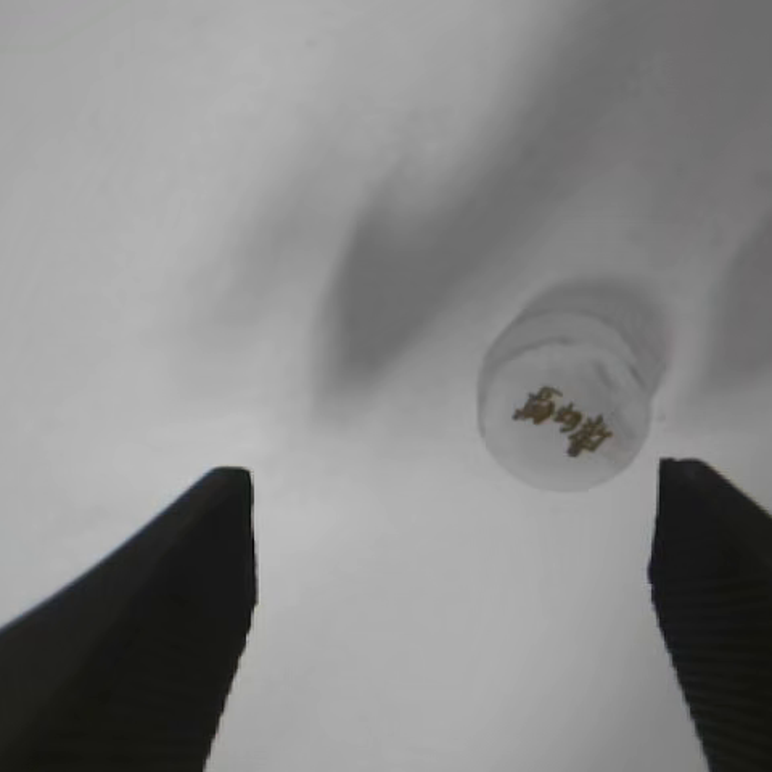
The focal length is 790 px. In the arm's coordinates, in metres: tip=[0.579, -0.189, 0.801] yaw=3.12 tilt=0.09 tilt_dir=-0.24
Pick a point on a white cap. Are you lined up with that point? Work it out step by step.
White cap: at (568, 404)
Spot straight below the gripper: (464, 449)
Gap right in the picture ≈ 0.017 m
Gap up in the picture ≈ 0.018 m
Picture right, in the arm's axes = (cos(yaw), sin(yaw)) = (cos(3.12), sin(3.12)) = (-1.000, 0.022)
Picture up, in the arm's axes = (-sin(yaw), cos(yaw)) = (-0.022, -1.000)
Move = gap right × picture right + gap up × picture up = 0.017 × (-1.000, 0.022) + 0.018 × (-0.022, -1.000) = (-0.017, -0.018) m
Target = tip + move = (0.579, -0.189) + (-0.017, -0.018) = (0.562, -0.207) m
Length of the move = √((-0.017)² + (-0.018)²) = 0.025 m
Lined up (within 0.02 m)? 0.025 ≥ 0.02, so no
